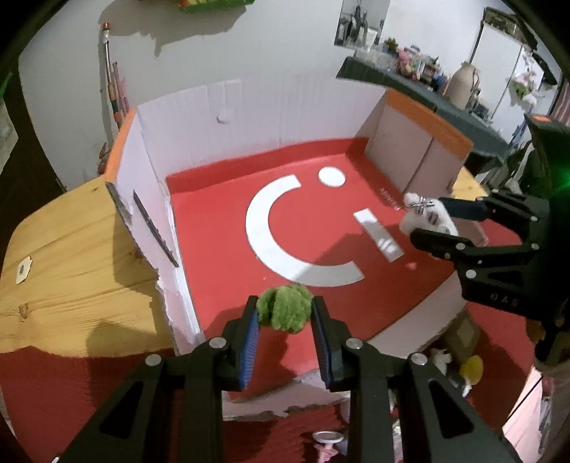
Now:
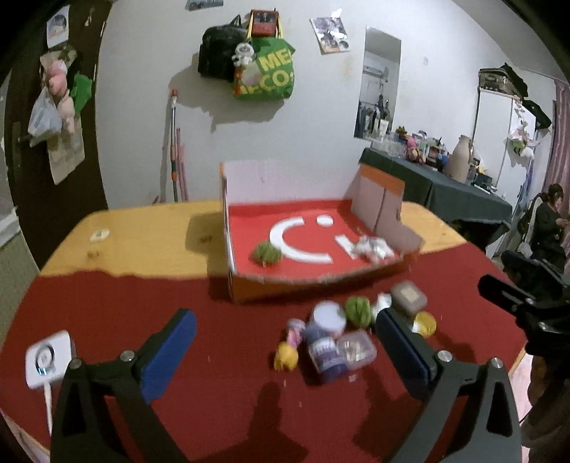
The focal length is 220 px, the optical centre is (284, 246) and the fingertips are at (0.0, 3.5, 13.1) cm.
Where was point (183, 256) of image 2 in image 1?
[116, 296]
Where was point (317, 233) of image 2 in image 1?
[325, 206]
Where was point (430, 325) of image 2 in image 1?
[478, 372]
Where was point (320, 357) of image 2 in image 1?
out of view
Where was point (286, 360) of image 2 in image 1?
out of view
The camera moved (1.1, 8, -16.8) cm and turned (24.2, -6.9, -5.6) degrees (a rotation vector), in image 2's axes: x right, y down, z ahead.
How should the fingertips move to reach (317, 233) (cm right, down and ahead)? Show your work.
Same point in image 1: (325, 206)
Lens distortion: small
Corrected for the turn = (325, 206) rotated by (-24.2, 6.9, 5.6) degrees = (354, 306)
Parallax in y = 306 - 233 = 73 px
Pixels from centre = 306 - 246 = 60 px
Depth = (focal length * move down - pixels from centre * move ahead) / parallax = (220 * 8 - 60 * (-16.8)) / 73 = (1760 - (-1008)) / 73 = 2768 / 73 = 37.9 cm
Right of the camera ≈ 5.7 cm
Down from the camera ≈ -2.4 cm
From the fingertips = (right, down, depth) - fingertips = (5.7, -2.4, 37.9) - (0.0, 3.5, 13.1) = (5.7, -5.9, 24.8) cm
If I closed now, would that point be between the fingertips? no
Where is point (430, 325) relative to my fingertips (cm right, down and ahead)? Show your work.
Same point in image 1: (478, 372)
Lens distortion: too large to triangulate
Depth ≈ 20.1 cm
Right of the camera ≈ 16.9 cm
Down from the camera ≈ 9.1 cm
From the fingertips = (right, down, depth) - fingertips = (16.9, 9.1, 20.1) - (0.0, 3.5, 13.1) = (16.9, 5.6, 7.0) cm
If I closed now, would that point be between the fingertips? no
